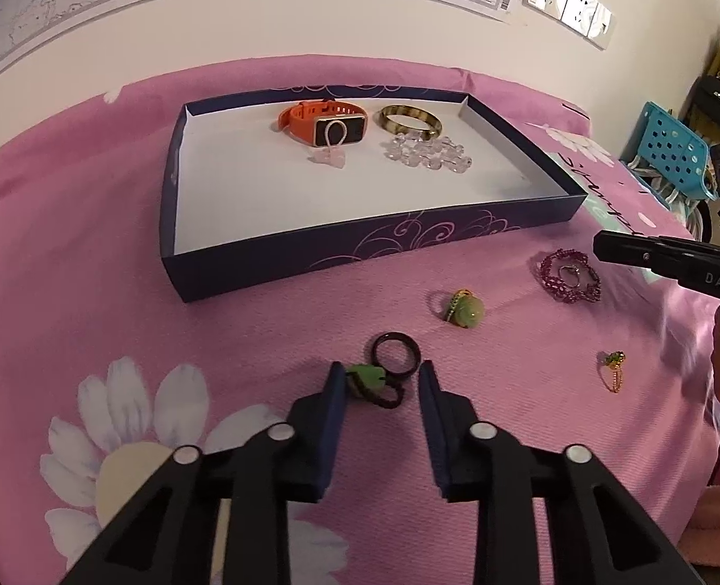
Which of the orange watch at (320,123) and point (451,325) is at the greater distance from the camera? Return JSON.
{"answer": "orange watch at (320,123)"}
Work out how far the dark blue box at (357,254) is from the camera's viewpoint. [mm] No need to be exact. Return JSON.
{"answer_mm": 161}
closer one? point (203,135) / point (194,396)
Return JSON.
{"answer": "point (194,396)"}
